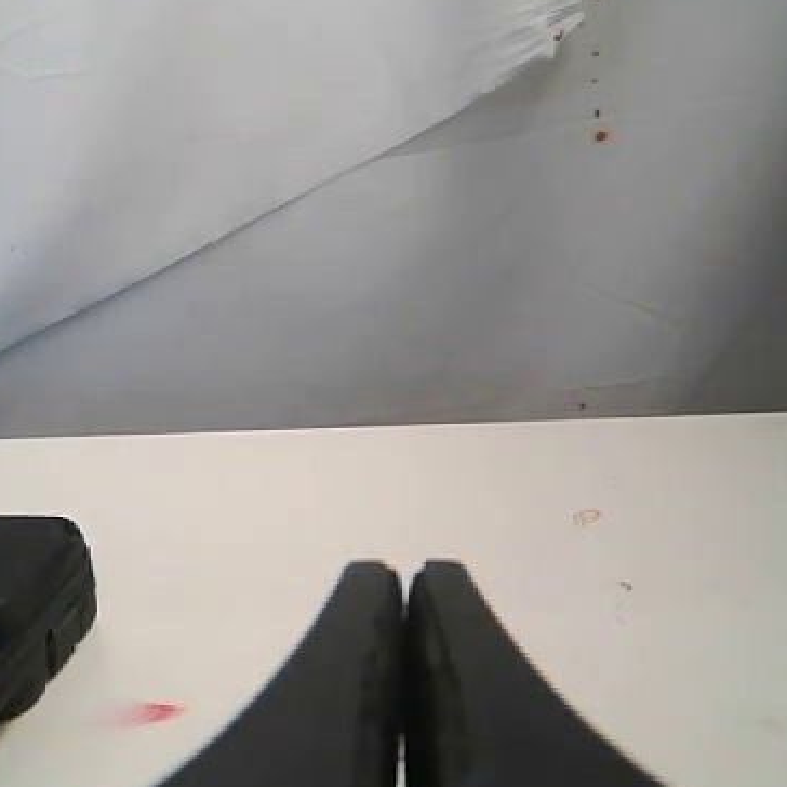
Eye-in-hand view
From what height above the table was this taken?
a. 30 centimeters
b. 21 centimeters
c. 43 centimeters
a. 30 centimeters
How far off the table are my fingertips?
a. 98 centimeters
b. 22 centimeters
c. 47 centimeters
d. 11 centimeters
b. 22 centimeters
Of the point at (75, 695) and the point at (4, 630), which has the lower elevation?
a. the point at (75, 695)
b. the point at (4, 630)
a. the point at (75, 695)
